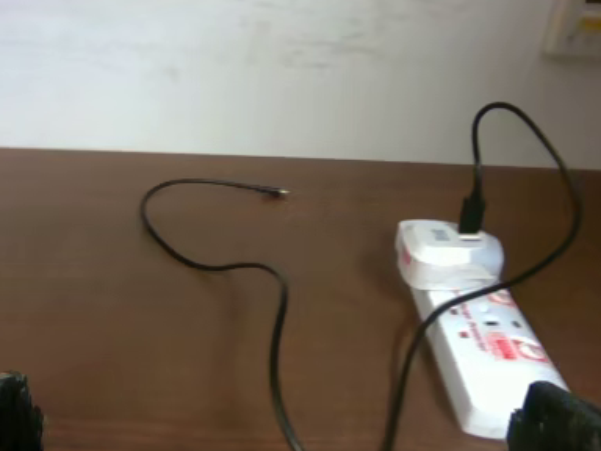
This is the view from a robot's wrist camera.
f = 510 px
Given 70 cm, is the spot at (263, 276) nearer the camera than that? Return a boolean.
true

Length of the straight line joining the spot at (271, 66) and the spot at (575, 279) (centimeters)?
37 cm

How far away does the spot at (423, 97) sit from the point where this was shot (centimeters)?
60 cm

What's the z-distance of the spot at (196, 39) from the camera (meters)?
0.55 m

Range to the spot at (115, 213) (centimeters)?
48 cm

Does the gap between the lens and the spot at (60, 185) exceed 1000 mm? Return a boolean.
false

